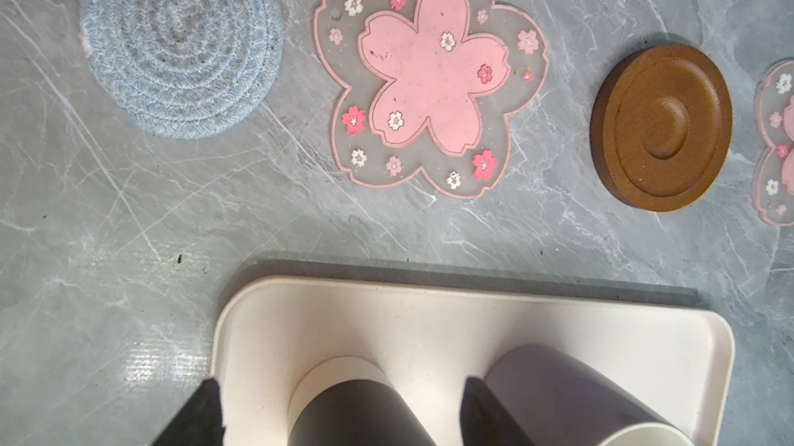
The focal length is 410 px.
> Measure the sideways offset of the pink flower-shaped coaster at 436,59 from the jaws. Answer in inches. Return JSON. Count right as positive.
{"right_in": 2.4}
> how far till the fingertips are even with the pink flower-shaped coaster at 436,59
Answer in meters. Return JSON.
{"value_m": 0.196}
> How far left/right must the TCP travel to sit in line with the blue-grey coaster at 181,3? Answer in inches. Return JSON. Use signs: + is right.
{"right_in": -3.3}
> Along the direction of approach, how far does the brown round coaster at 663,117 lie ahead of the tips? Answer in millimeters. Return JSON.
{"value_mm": 212}
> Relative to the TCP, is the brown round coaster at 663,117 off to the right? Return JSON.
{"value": true}
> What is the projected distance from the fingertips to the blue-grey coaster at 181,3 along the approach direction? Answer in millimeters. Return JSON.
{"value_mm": 174}
